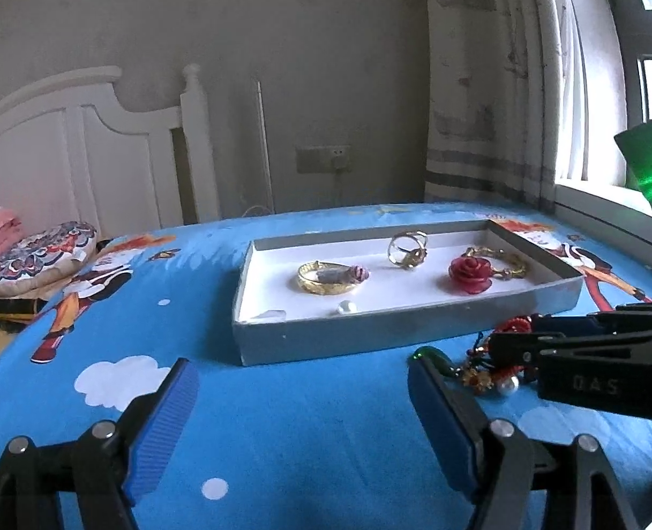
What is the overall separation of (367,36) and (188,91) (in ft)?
1.956

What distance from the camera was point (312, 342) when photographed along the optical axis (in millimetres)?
206

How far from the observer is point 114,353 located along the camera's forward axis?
0.220 meters

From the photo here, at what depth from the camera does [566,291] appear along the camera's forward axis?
0.748 ft

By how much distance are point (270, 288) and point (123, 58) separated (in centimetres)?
105.2

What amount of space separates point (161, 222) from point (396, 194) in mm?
794

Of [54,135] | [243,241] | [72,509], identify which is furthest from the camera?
[54,135]

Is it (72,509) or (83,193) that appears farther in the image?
(83,193)

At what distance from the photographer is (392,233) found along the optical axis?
14.62 inches

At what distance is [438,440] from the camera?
3.38 inches

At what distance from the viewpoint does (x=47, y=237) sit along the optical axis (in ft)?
2.193

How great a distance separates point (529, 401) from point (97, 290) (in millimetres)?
436

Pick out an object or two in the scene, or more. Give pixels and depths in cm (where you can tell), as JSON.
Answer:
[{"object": "white headboard", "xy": [90, 150], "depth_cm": 85.5}, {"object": "curtain", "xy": [508, 86], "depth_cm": 60.2}, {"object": "pendant", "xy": [433, 357]}, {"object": "patterned cushion", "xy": [42, 252], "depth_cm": 57.8}, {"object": "tray", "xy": [385, 338], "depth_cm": 21.3}]

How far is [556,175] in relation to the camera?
509 mm

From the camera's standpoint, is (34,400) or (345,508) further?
(34,400)

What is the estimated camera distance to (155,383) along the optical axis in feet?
0.625

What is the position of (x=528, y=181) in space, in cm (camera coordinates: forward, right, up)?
(59.1, 43.2, 17.9)

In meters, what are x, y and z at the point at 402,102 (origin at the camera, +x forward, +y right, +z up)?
(0.983, 0.258, 0.537)
